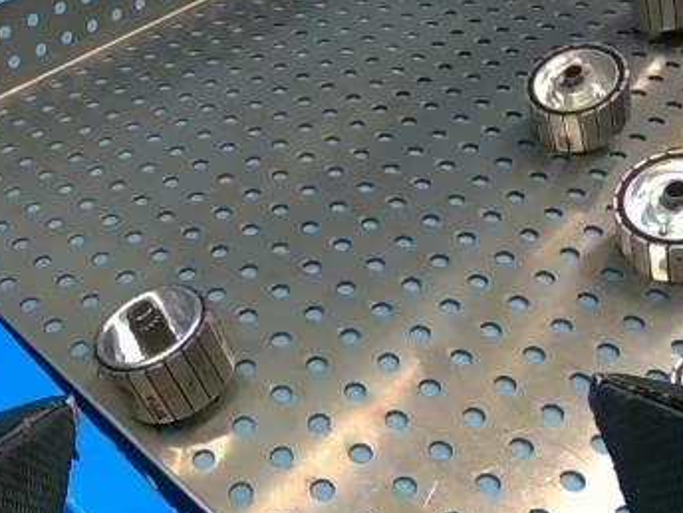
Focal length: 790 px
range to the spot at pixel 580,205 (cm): 34
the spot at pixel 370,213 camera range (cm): 34
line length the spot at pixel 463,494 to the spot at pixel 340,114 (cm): 22
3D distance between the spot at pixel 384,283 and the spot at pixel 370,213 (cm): 4
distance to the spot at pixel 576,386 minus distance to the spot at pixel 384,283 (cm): -4
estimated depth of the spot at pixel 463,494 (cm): 23
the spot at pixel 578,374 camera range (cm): 27
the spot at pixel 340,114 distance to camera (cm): 40
